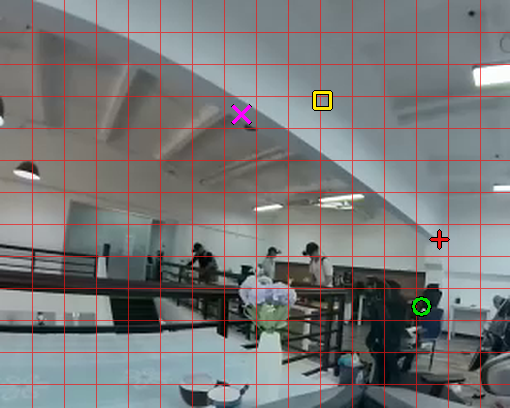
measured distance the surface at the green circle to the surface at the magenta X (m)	4.83
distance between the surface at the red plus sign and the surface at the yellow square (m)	4.00
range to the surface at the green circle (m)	4.02
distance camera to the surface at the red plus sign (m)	4.14
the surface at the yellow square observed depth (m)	2.25
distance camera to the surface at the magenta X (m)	1.91
